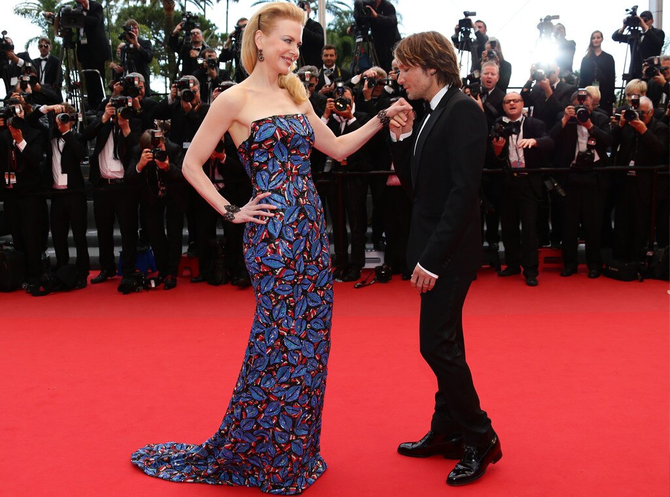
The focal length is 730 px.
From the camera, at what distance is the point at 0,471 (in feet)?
10.1

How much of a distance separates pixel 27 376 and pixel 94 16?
6538 millimetres

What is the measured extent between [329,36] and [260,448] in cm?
2079

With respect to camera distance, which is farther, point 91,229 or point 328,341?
point 91,229

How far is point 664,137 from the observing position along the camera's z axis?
270 inches

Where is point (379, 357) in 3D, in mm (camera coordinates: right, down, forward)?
(278, 674, 4543)

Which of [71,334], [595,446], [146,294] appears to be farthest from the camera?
[146,294]

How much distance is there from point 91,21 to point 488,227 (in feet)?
19.4

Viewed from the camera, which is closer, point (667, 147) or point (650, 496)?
point (650, 496)

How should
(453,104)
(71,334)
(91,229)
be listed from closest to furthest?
(453,104) < (71,334) < (91,229)

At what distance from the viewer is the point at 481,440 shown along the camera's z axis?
2896 mm

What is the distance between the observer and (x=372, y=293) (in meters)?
6.45

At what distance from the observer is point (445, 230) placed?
264 centimetres

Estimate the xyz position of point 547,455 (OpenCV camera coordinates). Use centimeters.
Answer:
(90, 88, 311)

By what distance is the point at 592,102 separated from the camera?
7.06 m

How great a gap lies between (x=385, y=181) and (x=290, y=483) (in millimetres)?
4516

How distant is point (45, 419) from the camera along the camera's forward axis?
144 inches

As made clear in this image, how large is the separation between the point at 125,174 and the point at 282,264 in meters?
4.45

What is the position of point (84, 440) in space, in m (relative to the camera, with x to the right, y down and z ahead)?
(-1.16, 0.89, 3.38)

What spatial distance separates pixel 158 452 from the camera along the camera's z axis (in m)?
3.13

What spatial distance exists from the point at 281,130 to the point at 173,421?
5.33 ft

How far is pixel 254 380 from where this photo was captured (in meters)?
2.87

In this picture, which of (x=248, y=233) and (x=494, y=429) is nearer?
(x=248, y=233)
